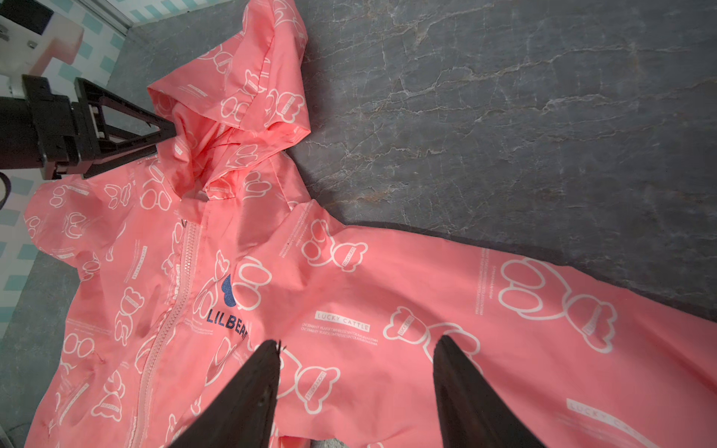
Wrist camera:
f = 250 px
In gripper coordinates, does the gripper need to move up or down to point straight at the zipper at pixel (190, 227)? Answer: Down.
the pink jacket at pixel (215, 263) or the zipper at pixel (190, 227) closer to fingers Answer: The pink jacket.
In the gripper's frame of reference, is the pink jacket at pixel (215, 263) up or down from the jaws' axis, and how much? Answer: 0.088 m down.
